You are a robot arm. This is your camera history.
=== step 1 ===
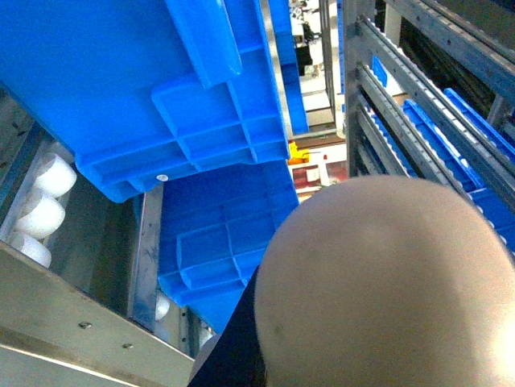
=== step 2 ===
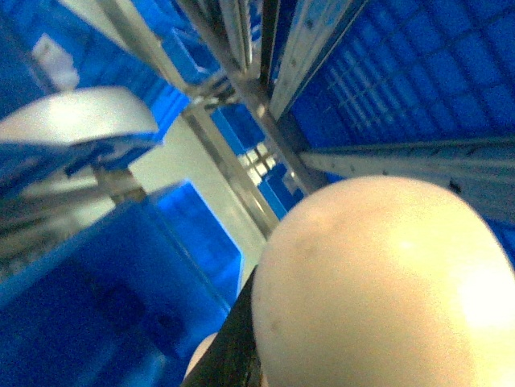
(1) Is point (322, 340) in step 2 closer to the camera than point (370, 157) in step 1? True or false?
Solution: True.
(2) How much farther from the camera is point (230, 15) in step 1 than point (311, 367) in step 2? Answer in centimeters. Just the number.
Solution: 11
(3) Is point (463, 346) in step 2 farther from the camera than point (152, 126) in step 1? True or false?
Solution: False.
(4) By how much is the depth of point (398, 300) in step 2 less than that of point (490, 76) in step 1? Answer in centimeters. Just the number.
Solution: 42
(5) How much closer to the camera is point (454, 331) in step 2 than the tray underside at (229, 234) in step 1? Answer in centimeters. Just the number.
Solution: 28
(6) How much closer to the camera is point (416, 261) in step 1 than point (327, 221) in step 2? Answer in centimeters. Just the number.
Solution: 2
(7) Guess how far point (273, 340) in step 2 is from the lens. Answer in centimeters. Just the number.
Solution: 7
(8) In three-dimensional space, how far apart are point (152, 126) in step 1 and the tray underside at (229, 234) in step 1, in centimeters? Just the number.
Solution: 15
